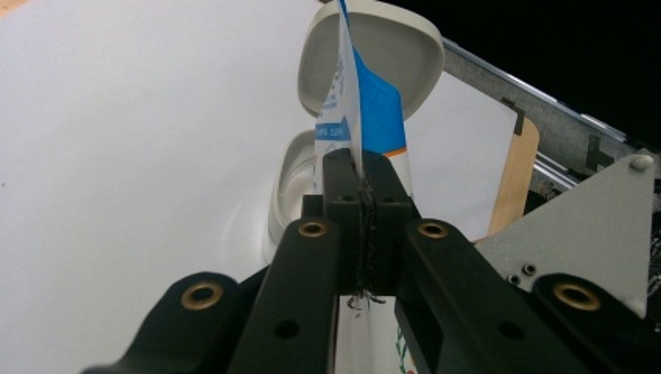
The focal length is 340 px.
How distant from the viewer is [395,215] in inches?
3.38

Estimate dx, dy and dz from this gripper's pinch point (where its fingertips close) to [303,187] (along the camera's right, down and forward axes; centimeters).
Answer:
(-2.8, -0.2, 11.3)

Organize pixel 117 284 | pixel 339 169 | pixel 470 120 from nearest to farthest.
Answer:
pixel 339 169 < pixel 117 284 < pixel 470 120

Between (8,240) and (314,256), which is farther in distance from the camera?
(8,240)

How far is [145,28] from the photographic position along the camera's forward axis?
34.4cm

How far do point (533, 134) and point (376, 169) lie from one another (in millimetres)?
414

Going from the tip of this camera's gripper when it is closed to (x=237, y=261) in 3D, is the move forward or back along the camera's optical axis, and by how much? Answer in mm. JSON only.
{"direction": "forward", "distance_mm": 157}

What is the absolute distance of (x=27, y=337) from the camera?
0.22 meters

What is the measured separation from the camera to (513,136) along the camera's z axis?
419 millimetres

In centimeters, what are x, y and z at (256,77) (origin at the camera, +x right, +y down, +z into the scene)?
(-7.7, -11.5, 35.1)

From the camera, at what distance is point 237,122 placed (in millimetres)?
322

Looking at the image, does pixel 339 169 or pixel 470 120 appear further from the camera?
pixel 470 120

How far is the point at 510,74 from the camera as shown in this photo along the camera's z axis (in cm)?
140.6

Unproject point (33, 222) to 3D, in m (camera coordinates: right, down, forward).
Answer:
(-0.218, 0.026, 0.246)

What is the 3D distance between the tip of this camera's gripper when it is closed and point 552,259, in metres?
0.08

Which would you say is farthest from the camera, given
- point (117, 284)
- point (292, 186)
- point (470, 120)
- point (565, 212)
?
point (470, 120)

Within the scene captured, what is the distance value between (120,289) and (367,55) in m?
0.23

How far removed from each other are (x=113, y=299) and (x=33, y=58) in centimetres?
23.4

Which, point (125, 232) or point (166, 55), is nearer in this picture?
point (125, 232)

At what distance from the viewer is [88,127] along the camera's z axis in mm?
286

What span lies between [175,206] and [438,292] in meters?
0.26

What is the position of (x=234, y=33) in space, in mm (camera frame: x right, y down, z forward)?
(-105, -169, 369)

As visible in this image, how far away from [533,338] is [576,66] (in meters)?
1.61

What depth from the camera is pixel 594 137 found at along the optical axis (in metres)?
1.50

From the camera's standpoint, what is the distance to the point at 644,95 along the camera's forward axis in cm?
129.3

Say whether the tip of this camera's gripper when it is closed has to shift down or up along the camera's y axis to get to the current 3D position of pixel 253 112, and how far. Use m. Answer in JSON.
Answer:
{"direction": "up", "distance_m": 0.075}

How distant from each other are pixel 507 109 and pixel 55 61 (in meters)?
0.49
